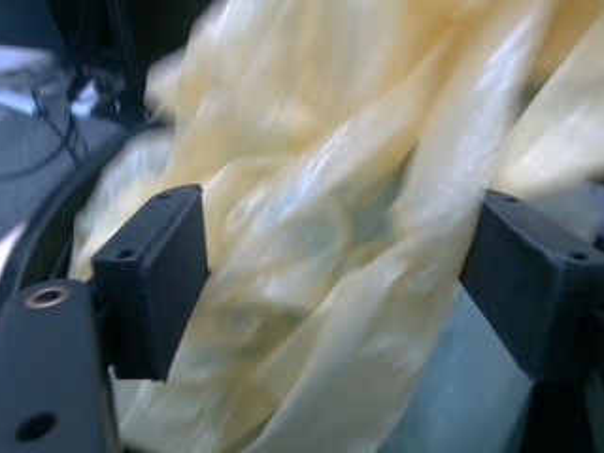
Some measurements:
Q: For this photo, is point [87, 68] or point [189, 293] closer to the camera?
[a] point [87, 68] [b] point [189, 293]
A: b
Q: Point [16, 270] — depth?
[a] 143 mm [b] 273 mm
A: a
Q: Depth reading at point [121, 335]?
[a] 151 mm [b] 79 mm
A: b
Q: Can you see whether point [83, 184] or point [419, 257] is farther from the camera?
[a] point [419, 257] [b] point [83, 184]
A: b
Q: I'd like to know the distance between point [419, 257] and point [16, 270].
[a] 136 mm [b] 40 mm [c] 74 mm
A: a
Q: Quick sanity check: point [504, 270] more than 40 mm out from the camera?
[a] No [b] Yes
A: b
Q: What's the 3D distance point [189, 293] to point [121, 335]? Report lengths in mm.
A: 23 mm
